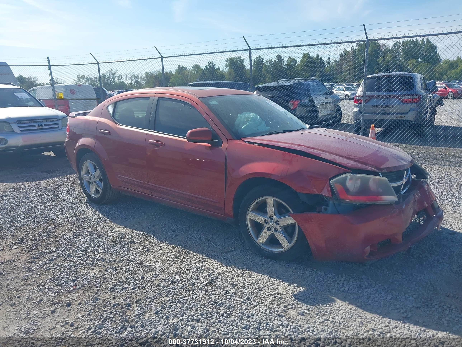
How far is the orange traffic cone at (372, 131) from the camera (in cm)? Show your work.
Edge pixels: (371, 124), (373, 139)
Physical size ≈ 29.2 cm
Size in pixels = √((373 − 371)² + (139 − 124)²) = 15 px
Focal length ≈ 360 px
Depth = focal length × physical size / size in pixels = 360 × 29.2 / 15 = 700.8 cm
